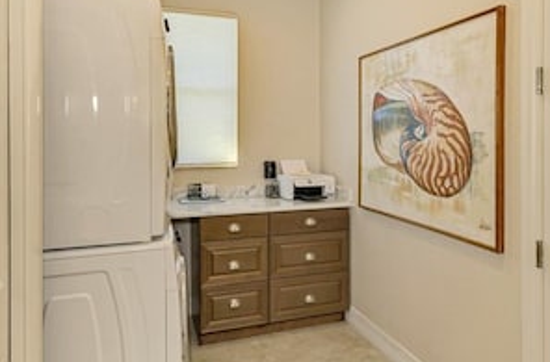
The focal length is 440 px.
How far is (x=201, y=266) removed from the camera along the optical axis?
2.89 m

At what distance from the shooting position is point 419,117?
2.21m

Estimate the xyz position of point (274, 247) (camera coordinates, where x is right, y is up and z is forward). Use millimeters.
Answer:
(12, -410, 2977)

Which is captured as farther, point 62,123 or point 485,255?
point 485,255

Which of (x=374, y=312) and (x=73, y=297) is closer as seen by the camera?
(x=73, y=297)

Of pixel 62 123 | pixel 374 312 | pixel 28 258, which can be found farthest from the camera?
pixel 374 312

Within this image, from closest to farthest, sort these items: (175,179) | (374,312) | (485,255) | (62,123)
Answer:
(62,123) → (485,255) → (374,312) → (175,179)

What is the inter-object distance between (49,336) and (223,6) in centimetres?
249

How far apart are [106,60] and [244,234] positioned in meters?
1.62

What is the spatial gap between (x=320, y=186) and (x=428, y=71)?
1.30 meters

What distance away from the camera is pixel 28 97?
1160 mm

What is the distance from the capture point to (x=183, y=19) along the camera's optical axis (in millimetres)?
3134

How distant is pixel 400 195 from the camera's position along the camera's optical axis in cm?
242

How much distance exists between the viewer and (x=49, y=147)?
1.51 meters

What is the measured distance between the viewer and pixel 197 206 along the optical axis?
303cm

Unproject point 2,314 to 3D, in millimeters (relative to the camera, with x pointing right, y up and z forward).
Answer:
(-638, -304, 1158)

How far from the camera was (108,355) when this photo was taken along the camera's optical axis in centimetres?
163

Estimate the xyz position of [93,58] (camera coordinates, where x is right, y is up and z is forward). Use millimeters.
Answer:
(-601, 425, 1510)

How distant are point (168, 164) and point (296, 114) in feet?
5.94

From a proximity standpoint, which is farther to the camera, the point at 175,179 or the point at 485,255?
the point at 175,179

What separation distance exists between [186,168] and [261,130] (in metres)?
0.62

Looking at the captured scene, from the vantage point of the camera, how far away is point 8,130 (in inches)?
43.9

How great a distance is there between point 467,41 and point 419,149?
61 cm
